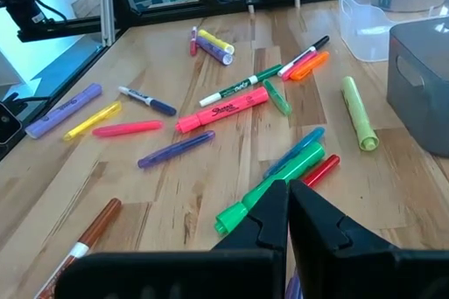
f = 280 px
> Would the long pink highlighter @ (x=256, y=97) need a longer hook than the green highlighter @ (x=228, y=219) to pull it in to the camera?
Yes
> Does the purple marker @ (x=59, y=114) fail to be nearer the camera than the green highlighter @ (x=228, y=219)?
Yes
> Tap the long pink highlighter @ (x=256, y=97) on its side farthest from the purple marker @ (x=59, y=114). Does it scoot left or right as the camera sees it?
Left
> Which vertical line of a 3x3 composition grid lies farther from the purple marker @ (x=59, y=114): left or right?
Right
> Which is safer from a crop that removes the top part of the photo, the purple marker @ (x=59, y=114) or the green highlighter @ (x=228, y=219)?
The green highlighter
